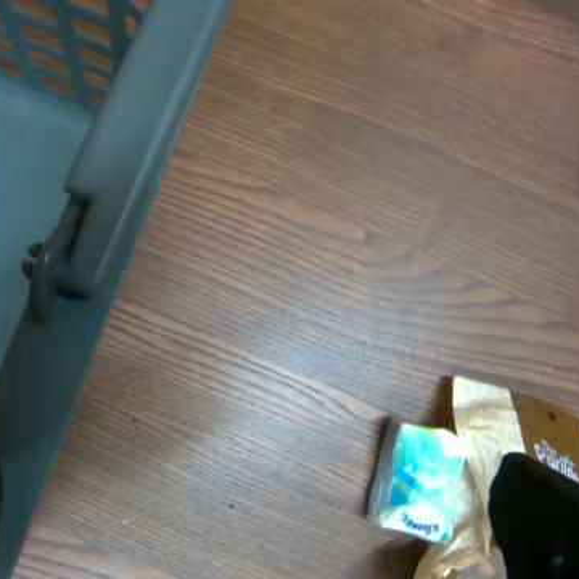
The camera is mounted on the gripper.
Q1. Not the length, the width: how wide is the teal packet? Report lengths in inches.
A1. ~2.2 inches

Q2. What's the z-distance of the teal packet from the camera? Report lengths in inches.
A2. ~13.8 inches

